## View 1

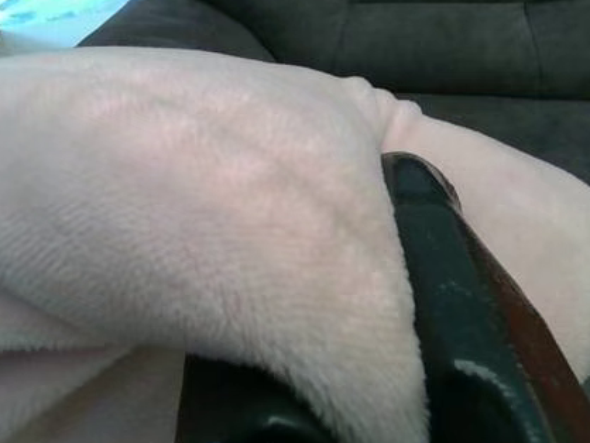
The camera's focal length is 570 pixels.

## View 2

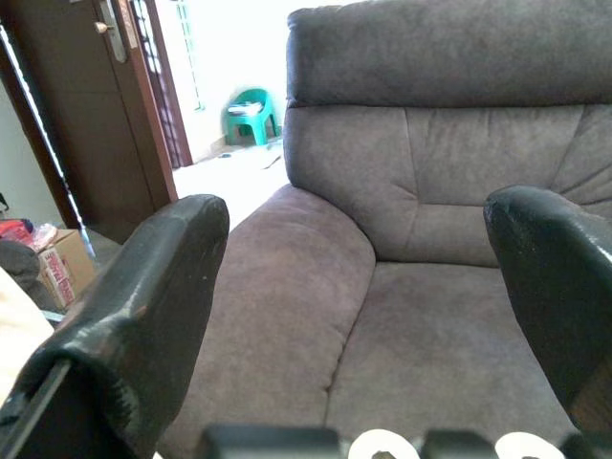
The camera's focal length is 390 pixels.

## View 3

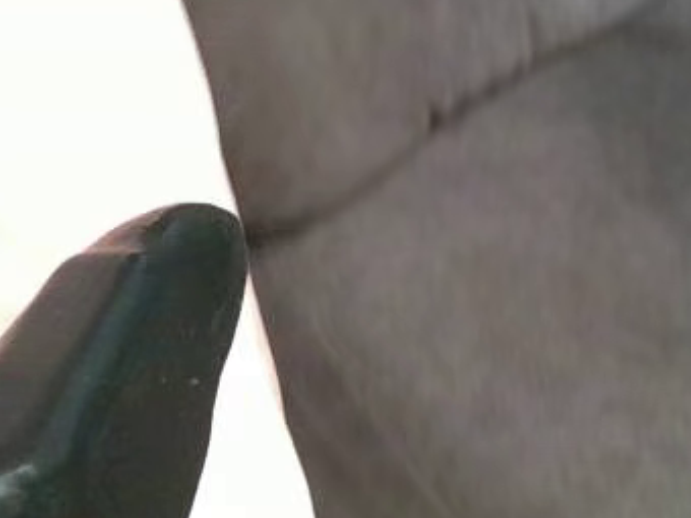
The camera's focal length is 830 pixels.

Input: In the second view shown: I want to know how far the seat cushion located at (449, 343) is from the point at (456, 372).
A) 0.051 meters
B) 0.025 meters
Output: A)
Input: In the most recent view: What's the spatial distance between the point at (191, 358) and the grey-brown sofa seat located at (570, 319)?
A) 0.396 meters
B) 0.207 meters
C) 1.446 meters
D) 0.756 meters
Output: A)
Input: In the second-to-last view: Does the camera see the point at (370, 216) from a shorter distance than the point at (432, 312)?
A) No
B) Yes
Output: A)
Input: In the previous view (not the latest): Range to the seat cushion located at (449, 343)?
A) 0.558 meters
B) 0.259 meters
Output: A)
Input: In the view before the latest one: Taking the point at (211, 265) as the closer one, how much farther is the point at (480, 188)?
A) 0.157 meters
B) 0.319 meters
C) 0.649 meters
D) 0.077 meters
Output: C)
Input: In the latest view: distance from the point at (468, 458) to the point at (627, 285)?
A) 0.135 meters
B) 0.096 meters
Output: A)
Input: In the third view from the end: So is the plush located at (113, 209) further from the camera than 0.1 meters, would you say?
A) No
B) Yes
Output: A)
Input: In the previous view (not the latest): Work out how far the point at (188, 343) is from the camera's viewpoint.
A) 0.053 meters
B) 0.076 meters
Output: B)
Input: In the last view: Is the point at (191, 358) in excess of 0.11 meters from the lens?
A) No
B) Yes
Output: A)
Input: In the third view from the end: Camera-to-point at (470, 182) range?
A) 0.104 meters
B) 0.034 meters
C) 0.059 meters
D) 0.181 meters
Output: A)
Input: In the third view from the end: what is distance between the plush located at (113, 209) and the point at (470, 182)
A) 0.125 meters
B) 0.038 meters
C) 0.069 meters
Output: C)
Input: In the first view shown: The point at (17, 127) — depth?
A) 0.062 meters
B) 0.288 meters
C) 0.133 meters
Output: A)
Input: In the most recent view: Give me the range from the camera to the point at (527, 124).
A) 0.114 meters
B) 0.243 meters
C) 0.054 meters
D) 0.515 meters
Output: D)
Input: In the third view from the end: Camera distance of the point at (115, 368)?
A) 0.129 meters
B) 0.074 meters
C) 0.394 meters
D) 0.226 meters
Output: B)
